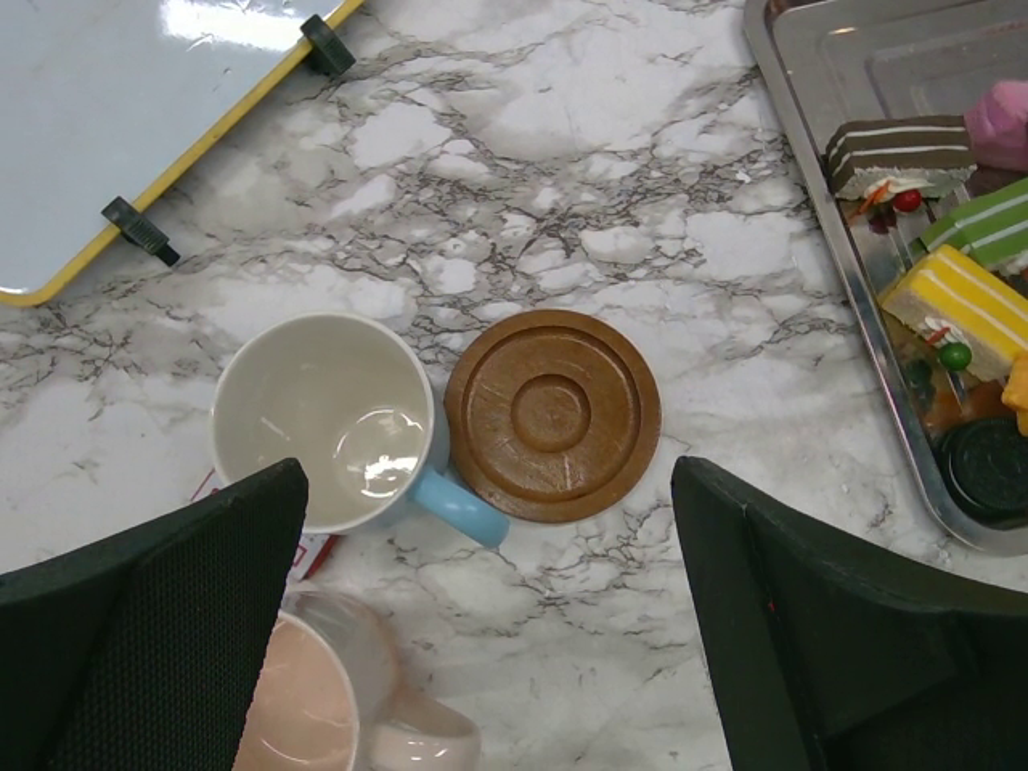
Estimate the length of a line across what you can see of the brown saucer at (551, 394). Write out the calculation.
Real span ≈ 10.8 cm
Edges: (552, 310), (552, 522)
Apparent span = 522 − 310 = 212 px
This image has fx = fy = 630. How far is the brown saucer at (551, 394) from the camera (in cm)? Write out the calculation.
Depth = focal length × real span ÷ apparent span = 630 × 10.8 ÷ 212 = 32.1 cm
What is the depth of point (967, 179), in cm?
34.4
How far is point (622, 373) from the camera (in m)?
0.322
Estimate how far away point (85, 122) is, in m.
0.319
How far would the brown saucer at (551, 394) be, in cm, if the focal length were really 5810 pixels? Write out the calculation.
Depth = focal length × real span ÷ apparent span = 5810 × 10.8 ÷ 212 = 296.0 cm
